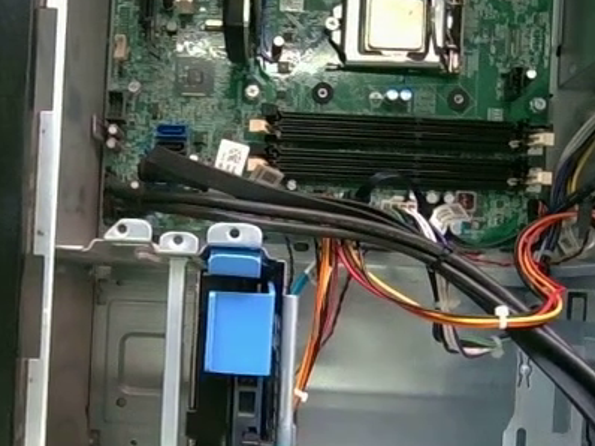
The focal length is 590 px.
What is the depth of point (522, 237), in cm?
29.7
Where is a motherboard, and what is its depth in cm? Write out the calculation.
Pixel: (353, 62)
Endpoints: (109, 64), (550, 86)
Span in the image = sqrt((550 - 109)**2 + (86 - 64)**2) = 442 px
Real span ~ 24.5 cm
Distance from the camera = focal length * real span / span in the image = 590 * 24.5 / 442 = 32.7 cm
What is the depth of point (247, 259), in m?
0.183
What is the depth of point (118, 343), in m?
0.347
